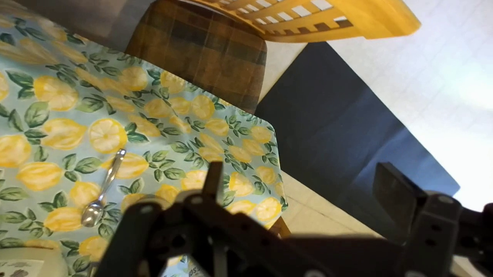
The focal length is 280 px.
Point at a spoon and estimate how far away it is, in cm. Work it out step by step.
Pixel: (103, 188)
Edge pixels: (85, 226), (122, 161)
Apparent size = √((122 − 85)² + (226 − 161)²) = 75 px
Physical size ≈ 17.5 cm
Distance from the camera = focal length × physical size ÷ apparent size = 280 × 17.5 ÷ 75 = 65.3 cm
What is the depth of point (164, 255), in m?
0.114
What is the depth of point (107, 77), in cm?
75.5
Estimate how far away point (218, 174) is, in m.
0.138
